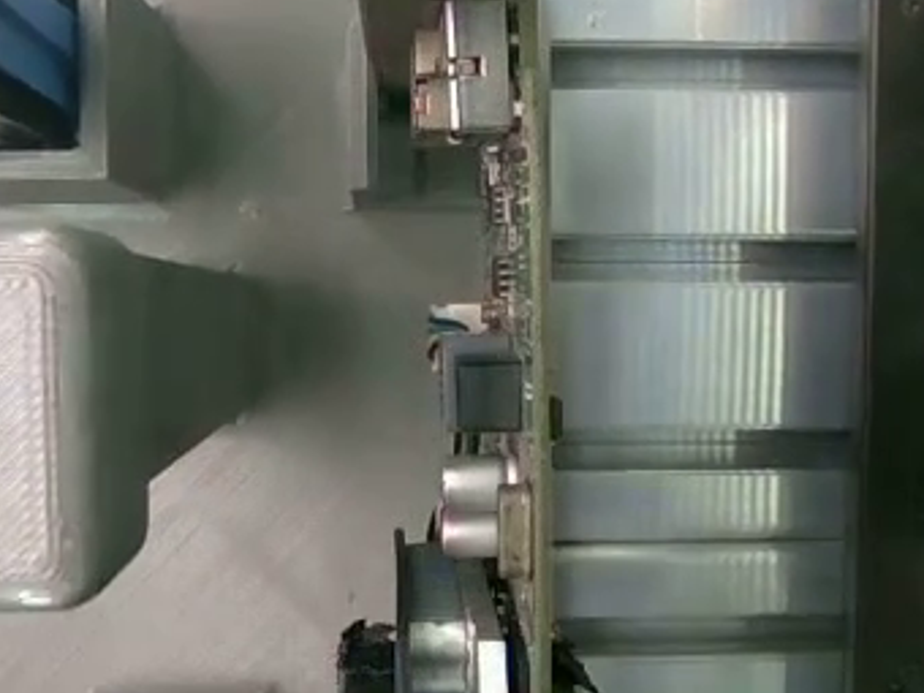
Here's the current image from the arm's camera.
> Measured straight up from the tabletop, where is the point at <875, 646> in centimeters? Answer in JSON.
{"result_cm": 1.6}
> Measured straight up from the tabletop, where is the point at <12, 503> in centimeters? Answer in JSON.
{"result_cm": 14.2}
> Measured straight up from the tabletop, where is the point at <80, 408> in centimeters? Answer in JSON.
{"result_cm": 14.0}
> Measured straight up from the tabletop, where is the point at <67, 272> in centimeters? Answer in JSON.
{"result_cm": 14.0}
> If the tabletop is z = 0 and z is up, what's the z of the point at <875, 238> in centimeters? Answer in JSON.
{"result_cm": 1.7}
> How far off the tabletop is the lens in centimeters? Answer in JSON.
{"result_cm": 21.8}
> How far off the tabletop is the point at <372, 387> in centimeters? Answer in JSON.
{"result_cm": 0.0}
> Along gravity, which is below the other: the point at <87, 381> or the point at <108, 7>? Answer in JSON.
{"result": "point at <108, 7>"}
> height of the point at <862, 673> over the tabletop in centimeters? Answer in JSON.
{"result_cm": 1.5}
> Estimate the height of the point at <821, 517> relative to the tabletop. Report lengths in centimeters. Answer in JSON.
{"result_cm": 0.0}
